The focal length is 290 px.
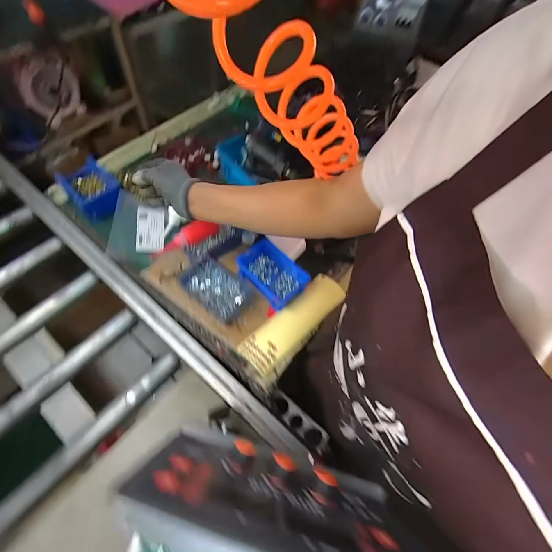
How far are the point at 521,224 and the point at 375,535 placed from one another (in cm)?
25.0

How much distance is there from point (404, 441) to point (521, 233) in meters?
0.158

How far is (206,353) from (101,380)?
699 mm

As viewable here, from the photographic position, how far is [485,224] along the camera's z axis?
7.29 inches

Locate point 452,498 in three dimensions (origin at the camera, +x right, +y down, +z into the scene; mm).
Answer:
(118, 150, 194)

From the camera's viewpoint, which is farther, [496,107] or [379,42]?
[379,42]

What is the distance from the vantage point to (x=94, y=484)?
0.467m

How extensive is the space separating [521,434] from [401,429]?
0.255 ft

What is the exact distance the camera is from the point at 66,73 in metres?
1.381

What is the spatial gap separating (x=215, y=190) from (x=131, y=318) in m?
0.384

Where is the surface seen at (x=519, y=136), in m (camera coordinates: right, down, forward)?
(0.137, -0.078, 0.175)

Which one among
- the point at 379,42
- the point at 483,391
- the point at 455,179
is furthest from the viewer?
the point at 379,42

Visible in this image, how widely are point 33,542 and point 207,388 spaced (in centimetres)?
34.7

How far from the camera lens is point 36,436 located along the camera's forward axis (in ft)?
3.337

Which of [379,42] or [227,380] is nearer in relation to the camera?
[227,380]

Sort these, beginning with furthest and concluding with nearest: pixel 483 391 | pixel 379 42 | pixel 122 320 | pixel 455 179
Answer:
1. pixel 379 42
2. pixel 122 320
3. pixel 455 179
4. pixel 483 391

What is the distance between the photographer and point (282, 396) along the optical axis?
24.36 inches

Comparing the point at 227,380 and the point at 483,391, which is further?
the point at 227,380

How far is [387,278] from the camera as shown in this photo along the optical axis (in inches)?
9.29

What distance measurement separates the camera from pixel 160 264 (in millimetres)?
640

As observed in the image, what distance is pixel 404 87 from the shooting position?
987 millimetres

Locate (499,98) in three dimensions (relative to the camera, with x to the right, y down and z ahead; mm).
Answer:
(128, -102, 179)

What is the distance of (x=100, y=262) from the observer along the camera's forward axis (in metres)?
0.679
